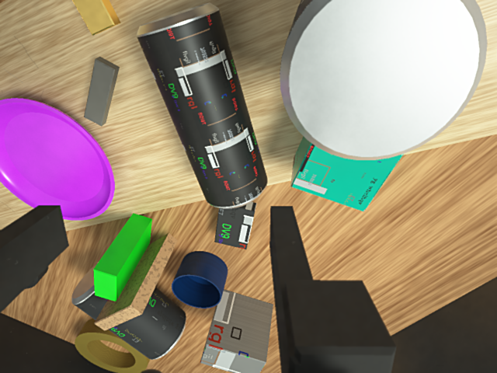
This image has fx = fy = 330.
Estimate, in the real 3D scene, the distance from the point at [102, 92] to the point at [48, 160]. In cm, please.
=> 10.7
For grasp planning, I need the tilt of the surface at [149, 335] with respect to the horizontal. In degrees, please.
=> 37
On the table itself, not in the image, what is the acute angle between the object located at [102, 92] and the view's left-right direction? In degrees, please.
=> 63
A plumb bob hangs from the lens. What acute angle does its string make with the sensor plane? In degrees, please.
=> 54
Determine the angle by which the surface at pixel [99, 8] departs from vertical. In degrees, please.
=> 89
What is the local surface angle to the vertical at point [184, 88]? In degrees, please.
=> 90
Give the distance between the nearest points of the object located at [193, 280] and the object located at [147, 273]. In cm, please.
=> 2.0
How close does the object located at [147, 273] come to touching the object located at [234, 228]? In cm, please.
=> 5.0
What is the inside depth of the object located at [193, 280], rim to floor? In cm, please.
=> 3.1
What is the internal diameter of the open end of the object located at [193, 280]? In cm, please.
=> 5.2
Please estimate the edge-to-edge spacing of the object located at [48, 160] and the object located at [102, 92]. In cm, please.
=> 0.7
